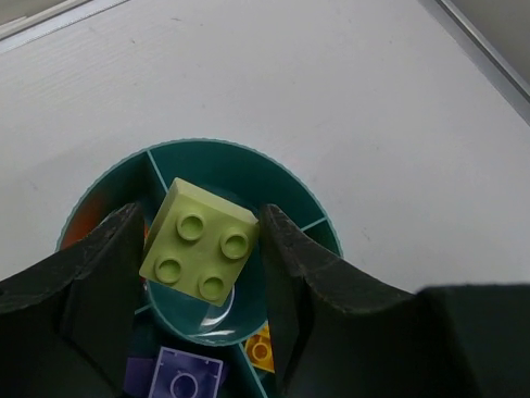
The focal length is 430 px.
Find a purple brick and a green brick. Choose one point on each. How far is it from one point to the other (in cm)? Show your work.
Purple brick: at (183, 395), depth ≈ 20.2 cm
Green brick: at (202, 236), depth ≈ 13.3 cm
Gap across the image ≈ 8.8 cm
Depth gap = 20.2 - 13.3 = 6.9 cm
Total distance = sqrt(gap across the image^2 + depth gap^2) = sqrt(8.8^2 + 6.9^2) = 11.2 cm
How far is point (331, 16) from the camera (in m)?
0.411
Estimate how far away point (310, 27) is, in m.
0.401
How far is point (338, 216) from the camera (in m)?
0.337
